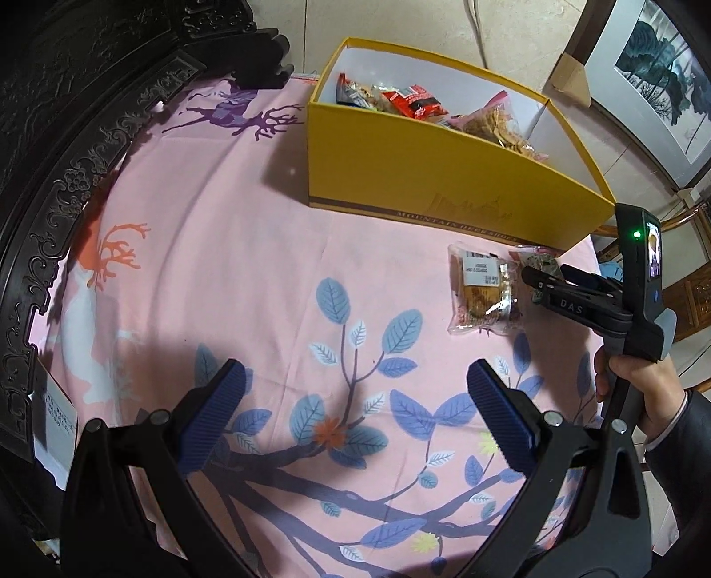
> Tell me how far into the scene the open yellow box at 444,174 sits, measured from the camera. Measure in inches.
It's 8.1 in away.
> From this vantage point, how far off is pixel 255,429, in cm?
It's about 18.1 cm away.
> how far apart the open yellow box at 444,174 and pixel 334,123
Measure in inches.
It comes to 3.8 in.
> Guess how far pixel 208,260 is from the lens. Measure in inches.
9.2 in or so.
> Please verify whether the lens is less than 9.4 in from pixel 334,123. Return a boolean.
true
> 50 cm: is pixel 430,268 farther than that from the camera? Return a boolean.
false
